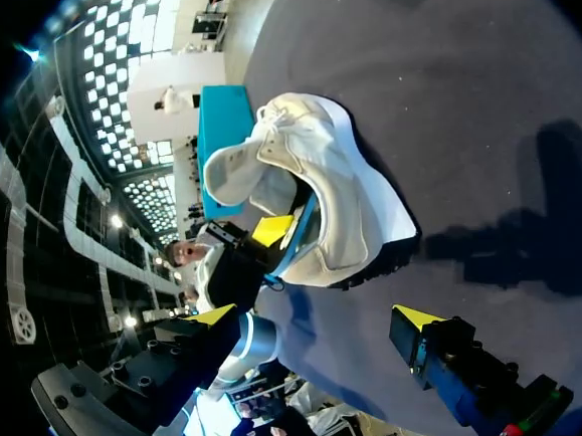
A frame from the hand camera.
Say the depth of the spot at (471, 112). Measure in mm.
100 millimetres.
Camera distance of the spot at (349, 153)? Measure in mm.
198 millimetres.
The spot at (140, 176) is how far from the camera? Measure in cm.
538.6 centimetres.
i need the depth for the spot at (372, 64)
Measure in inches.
6.8 inches.
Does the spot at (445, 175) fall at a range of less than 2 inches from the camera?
Nope.
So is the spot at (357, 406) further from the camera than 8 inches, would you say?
Yep.
